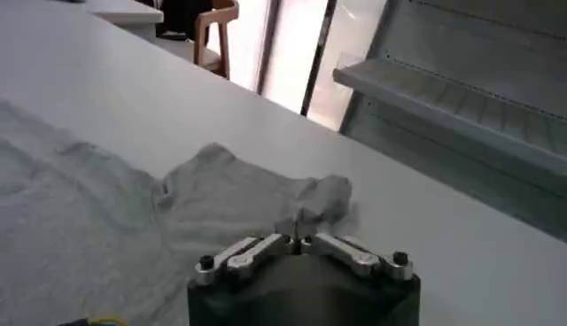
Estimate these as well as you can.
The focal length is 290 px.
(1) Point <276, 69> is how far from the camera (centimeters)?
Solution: 176.3 cm
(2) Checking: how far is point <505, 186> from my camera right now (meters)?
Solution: 1.018 m
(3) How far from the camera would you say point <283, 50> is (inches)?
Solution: 66.0 in
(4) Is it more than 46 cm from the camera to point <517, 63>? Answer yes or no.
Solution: yes
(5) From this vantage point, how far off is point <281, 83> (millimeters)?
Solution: 1789 mm
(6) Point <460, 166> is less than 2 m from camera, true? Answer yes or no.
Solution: yes
